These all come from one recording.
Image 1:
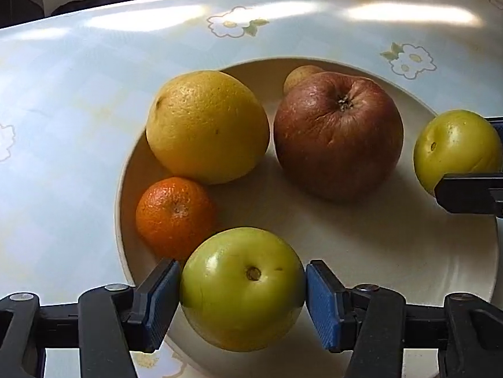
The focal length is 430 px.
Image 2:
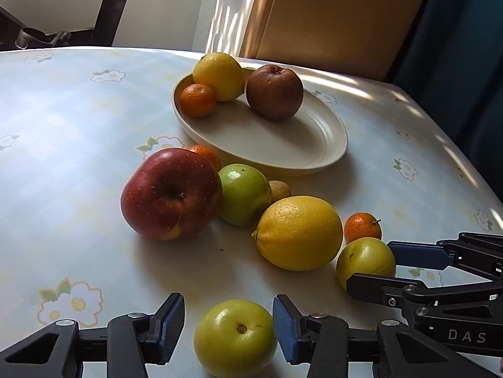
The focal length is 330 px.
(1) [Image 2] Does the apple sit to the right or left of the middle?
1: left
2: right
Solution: 1
